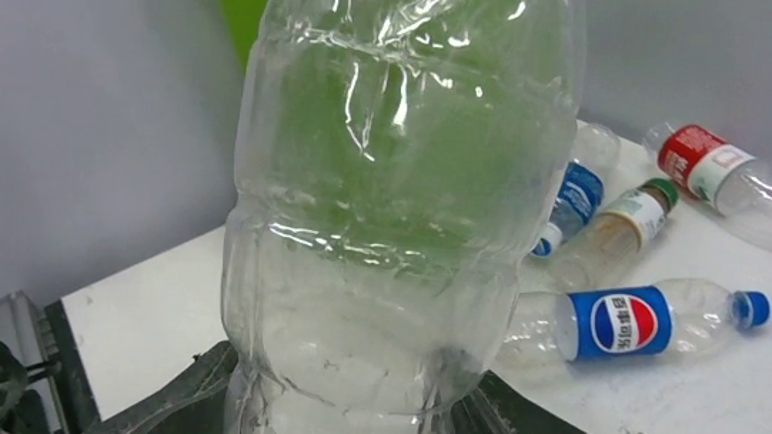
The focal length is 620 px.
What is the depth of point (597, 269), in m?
0.563
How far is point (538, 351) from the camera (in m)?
0.531
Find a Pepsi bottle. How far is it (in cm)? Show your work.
Location: (679, 316)
Endpoints: (632, 288), (636, 354)
Size in the image = √((636 − 632)² + (354 − 288)²) = 66 px
True size ≈ 5.3 cm
Distance from the camera = focal length × true size / size in the image = 620 × 5.3 / 66 = 49.8 cm
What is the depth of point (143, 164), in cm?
74.3
